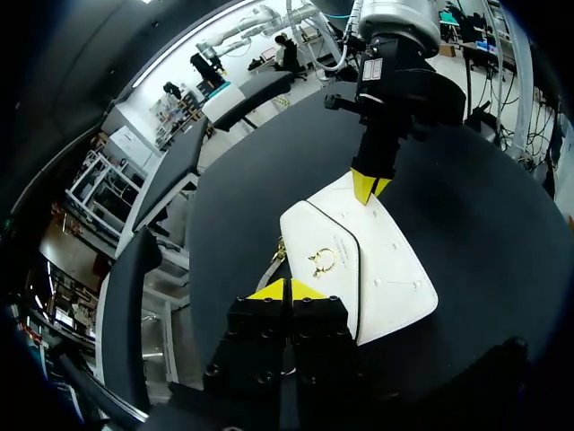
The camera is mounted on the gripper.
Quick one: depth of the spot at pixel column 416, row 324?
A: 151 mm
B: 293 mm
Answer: A
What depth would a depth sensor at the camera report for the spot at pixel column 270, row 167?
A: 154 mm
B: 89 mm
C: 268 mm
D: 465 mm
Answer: D
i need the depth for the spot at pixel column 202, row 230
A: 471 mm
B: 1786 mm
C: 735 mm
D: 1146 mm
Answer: A
